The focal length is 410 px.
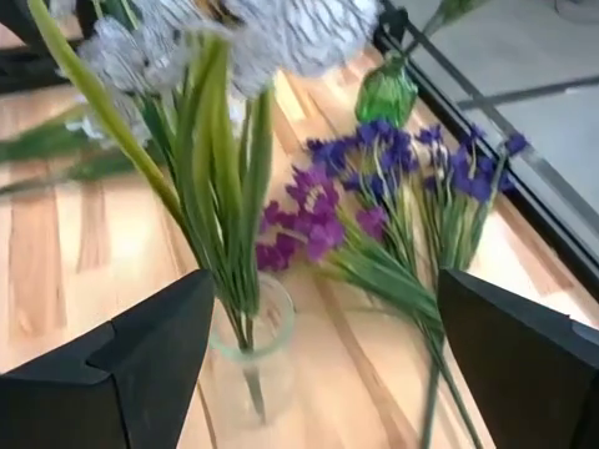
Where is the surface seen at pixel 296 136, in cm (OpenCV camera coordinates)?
(-0.4, -10.4, 47.7)

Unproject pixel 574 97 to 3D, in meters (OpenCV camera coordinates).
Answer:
(1.379, -0.634, 2.011)

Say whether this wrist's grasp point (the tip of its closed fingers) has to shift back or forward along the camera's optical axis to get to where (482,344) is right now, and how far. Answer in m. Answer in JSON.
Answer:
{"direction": "back", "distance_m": 0.022}

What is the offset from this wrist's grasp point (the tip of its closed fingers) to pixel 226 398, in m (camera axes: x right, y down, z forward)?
(-0.064, 0.114, 0.195)

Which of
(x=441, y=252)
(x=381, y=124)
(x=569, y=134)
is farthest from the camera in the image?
(x=569, y=134)

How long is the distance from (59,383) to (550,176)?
1968 mm

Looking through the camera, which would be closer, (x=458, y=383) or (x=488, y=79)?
(x=458, y=383)

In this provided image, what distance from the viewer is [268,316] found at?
13.32 inches

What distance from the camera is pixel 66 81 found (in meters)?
0.504

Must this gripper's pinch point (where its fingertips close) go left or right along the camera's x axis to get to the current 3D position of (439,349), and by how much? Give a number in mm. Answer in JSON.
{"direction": "right", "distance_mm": 104}

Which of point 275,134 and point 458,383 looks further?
point 275,134

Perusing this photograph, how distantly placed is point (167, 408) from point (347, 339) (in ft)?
0.910

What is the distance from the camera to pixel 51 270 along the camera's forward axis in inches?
13.98

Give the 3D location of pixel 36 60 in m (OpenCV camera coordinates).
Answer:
(-0.331, -0.207, 0.501)

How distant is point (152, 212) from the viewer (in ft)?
1.312

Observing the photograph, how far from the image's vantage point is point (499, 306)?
0.271ft

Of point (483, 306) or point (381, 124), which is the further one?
point (381, 124)

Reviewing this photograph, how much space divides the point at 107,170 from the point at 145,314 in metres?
0.391

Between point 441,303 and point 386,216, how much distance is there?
0.889 ft

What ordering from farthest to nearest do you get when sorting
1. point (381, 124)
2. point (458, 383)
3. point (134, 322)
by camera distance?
point (381, 124)
point (458, 383)
point (134, 322)

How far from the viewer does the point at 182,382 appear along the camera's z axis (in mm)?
83

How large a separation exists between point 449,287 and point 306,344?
0.249 metres

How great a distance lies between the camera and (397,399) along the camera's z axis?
313 mm

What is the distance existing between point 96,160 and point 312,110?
10.14 inches

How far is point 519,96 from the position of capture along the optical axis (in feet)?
6.521

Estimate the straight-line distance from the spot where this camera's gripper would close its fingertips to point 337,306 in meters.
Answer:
0.253

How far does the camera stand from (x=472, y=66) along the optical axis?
211.0 cm
